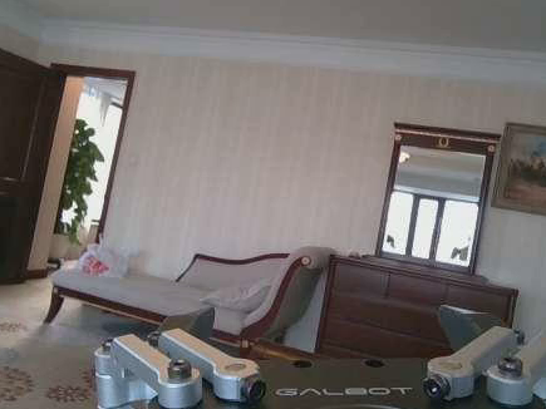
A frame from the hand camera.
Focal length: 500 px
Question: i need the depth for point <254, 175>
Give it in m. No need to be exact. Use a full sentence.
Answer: Relative to the camera, point <254, 175> sits at a depth of 4.0 m.

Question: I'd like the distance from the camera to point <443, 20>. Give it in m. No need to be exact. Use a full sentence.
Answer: The z-distance from the camera to point <443, 20> is 3.2 m.

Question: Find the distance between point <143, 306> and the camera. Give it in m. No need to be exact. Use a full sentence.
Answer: Seen from the camera, point <143, 306> lies at a depth of 3.4 m.

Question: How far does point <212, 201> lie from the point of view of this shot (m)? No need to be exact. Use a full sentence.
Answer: Along the camera's viewing axis, point <212, 201> is 4.1 m out.

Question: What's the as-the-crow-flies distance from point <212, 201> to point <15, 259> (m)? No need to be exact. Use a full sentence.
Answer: Taking depth into account, point <212, 201> and point <15, 259> are 2.0 m apart.

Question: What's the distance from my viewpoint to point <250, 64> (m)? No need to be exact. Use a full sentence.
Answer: The z-distance from the camera to point <250, 64> is 4.1 m.

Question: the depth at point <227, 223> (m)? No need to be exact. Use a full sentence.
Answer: From the look of it, point <227, 223> is 4.1 m from the camera.

